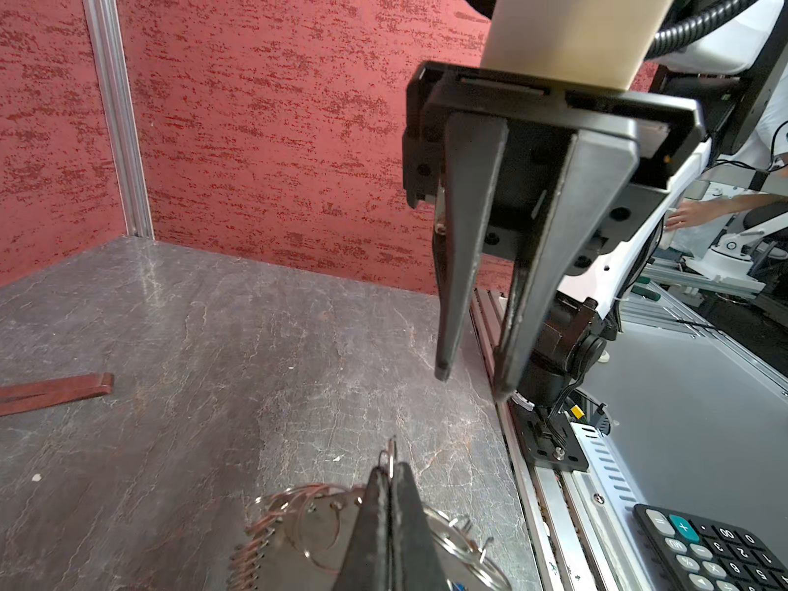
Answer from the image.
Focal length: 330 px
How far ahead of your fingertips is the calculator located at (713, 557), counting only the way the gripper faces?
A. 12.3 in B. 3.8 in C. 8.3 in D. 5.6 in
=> B
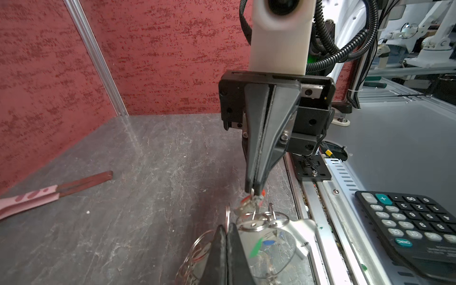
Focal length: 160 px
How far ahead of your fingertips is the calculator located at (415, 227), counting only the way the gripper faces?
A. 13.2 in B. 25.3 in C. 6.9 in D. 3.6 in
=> D
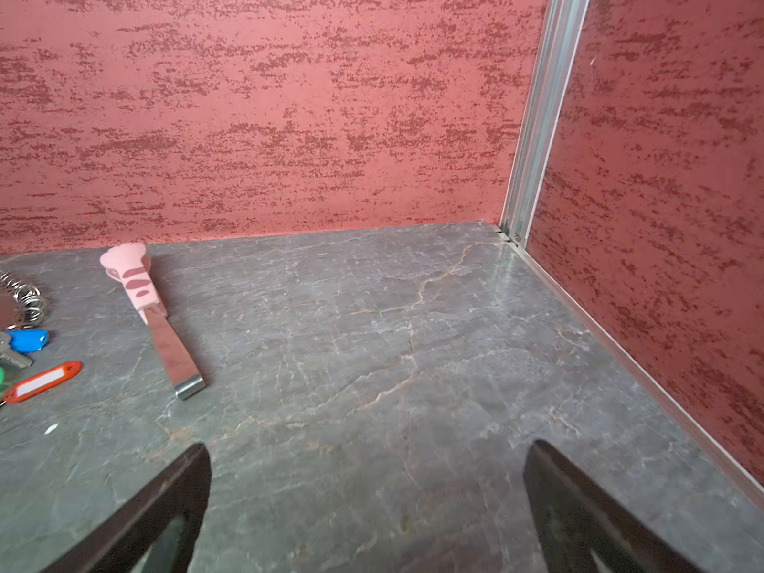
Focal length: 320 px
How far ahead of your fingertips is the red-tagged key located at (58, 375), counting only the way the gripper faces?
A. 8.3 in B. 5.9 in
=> B
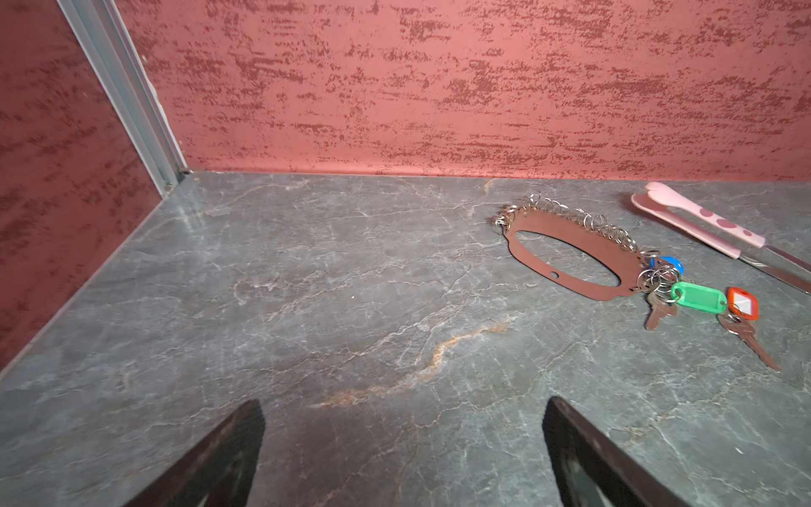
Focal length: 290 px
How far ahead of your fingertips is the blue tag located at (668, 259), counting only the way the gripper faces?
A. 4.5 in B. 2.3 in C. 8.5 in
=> C
